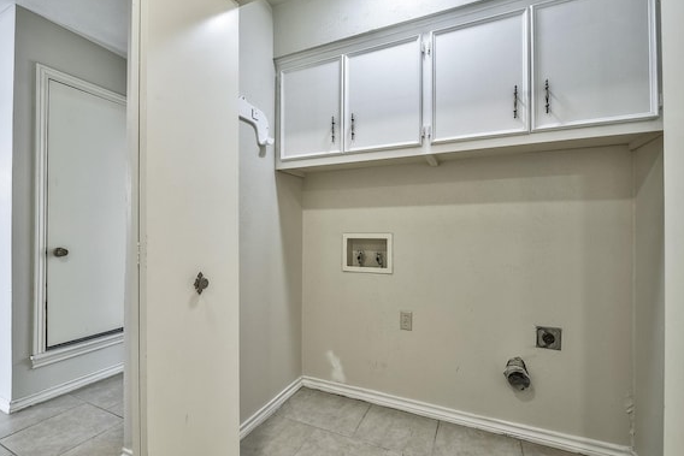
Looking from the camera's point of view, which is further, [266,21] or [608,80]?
[266,21]

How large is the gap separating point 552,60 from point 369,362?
2003 millimetres

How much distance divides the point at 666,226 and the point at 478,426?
1475mm

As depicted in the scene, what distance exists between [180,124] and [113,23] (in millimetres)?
1846

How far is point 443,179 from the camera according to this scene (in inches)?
73.1

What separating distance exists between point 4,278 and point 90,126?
3.83 feet

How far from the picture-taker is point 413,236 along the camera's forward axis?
1.92 meters

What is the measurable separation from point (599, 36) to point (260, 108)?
174cm

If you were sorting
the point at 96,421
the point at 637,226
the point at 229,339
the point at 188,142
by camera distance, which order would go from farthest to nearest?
the point at 96,421
the point at 637,226
the point at 229,339
the point at 188,142

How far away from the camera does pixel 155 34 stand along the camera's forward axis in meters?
0.89

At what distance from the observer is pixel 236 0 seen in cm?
122

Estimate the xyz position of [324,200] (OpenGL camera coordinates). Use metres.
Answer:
(-0.13, 0.20, -2.17)

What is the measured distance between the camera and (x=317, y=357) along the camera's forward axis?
218cm

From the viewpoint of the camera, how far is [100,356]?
2.25 m

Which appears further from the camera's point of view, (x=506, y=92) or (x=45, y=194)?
(x=45, y=194)

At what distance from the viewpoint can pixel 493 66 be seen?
4.91 ft

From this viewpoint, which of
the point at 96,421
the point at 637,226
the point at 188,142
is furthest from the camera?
the point at 96,421

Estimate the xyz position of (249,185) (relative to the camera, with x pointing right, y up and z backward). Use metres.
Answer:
(-0.55, 0.25, -1.74)

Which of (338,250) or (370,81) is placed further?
(338,250)

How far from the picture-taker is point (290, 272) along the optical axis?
2.10 metres

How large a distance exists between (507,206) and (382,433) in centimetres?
150

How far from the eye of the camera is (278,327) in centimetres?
197

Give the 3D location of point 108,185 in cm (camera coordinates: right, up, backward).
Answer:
(-184, 33, -230)
